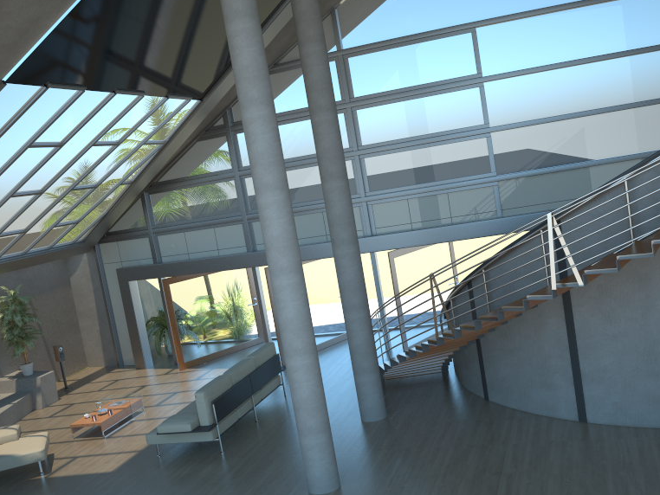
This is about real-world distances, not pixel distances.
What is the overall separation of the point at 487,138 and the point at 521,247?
15.1 ft

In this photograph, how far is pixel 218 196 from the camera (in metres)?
15.7

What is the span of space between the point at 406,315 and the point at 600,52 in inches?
227

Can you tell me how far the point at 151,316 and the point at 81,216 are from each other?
4.60 m

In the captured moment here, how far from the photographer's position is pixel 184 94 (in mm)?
13100

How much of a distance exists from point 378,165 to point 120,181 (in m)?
4.98

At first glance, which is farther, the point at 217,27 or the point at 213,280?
the point at 213,280

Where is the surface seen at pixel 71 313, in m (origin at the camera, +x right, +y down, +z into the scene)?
(-6.00, 1.54, 17.93)

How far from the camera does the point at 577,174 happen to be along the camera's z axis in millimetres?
13608

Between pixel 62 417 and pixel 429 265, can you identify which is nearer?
pixel 62 417

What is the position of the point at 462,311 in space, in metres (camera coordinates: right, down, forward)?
(1.93, 0.93, 11.19)

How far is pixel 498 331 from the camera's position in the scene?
1035 centimetres

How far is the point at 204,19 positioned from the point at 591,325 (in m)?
6.75

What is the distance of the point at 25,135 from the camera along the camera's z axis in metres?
10.7

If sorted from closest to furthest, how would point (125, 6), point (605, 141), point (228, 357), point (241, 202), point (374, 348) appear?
point (125, 6) → point (374, 348) → point (605, 141) → point (241, 202) → point (228, 357)

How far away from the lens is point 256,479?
9.42m

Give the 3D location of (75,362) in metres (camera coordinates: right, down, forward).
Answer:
(-5.88, 2.66, 17.84)

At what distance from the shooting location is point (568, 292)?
9.27 metres

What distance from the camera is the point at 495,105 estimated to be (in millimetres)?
13728

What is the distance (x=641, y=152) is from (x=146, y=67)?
27.8 ft

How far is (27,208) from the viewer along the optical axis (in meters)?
12.9

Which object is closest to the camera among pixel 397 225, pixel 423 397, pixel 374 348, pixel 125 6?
pixel 125 6

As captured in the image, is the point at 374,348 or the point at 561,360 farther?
the point at 374,348
